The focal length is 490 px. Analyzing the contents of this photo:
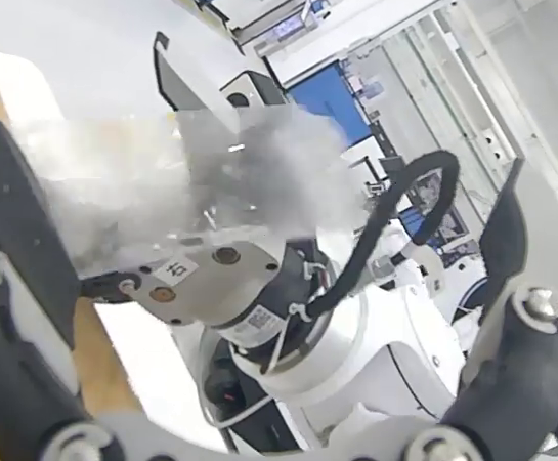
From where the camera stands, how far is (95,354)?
0.239 metres

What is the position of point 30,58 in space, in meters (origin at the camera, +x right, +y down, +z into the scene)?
(-0.944, -0.637, 1.721)

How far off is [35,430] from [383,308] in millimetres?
215

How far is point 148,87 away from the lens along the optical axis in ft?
8.855

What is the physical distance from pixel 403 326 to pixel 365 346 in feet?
0.096

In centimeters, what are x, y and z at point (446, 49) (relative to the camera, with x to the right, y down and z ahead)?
(216.9, -229.9, 604.2)

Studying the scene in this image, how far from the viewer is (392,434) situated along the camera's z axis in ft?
0.225

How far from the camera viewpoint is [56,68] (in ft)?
6.155

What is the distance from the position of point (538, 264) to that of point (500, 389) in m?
0.029

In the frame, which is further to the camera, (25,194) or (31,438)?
(25,194)

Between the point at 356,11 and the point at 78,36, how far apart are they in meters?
3.905

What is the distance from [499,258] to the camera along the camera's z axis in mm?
106

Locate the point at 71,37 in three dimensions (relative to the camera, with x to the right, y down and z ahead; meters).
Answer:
(-0.958, -0.875, 2.087)

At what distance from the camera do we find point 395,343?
0.266 metres

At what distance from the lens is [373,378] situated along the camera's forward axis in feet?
0.872

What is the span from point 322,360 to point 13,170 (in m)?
0.186

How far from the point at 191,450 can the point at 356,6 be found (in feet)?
19.028

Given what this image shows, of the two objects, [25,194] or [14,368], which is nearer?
[14,368]

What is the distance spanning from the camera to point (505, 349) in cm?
8.2

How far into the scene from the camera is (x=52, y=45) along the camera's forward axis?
6.281 feet
